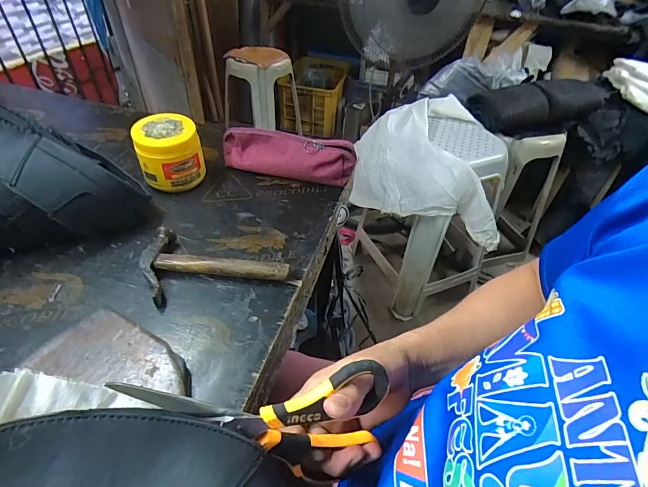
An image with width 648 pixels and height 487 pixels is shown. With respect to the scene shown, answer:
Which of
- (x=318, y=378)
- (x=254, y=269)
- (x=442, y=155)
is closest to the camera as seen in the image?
(x=318, y=378)

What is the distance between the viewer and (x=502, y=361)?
22.4cm

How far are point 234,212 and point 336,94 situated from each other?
5.583 ft

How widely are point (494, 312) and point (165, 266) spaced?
0.380 meters

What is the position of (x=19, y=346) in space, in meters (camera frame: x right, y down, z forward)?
(-0.321, 0.108, 0.385)

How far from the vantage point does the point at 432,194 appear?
100.8 cm

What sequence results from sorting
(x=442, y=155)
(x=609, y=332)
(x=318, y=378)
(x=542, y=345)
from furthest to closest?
(x=442, y=155), (x=318, y=378), (x=542, y=345), (x=609, y=332)

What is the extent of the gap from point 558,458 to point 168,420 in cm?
21.0

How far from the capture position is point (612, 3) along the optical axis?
1.319 m

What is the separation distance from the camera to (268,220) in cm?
55.6

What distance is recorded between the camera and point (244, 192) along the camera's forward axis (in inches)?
23.62

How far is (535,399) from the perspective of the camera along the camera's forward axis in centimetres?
19.5

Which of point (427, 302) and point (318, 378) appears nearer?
point (318, 378)

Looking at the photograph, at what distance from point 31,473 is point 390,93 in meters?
1.436

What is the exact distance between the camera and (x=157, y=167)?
550mm

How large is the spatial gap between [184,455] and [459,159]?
938 millimetres

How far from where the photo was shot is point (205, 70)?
2167 mm

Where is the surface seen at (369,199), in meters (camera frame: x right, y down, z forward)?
(0.138, -0.132, 1.112)

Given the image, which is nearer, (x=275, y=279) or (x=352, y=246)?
(x=275, y=279)

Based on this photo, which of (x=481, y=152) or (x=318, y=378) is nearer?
(x=318, y=378)

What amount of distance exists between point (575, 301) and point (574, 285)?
13mm

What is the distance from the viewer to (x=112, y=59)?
2017 millimetres

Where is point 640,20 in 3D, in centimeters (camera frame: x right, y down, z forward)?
(115.5, -81.1, 133.3)
